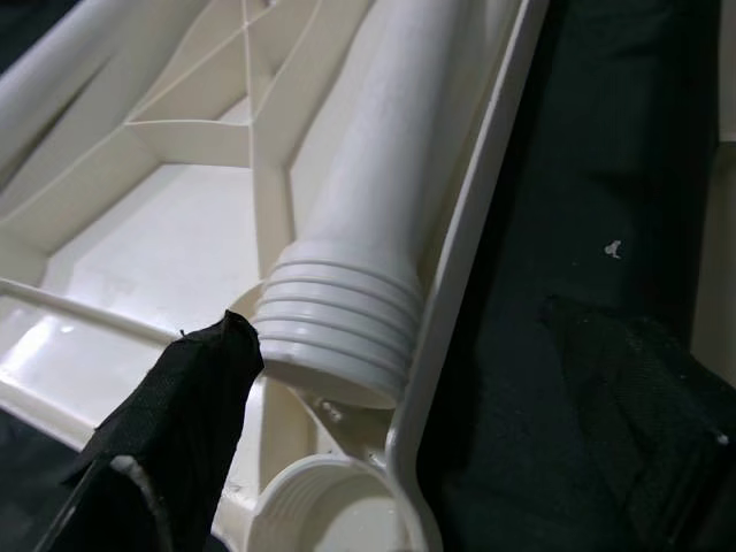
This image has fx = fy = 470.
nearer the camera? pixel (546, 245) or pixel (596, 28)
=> It looks like pixel (546, 245) is nearer.
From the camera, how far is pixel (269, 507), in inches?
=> The depth is 5.6 inches.
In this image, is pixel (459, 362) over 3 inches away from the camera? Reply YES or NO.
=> YES
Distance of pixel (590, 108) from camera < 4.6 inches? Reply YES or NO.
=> NO
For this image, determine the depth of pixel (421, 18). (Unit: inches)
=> 7.3 inches from the camera.
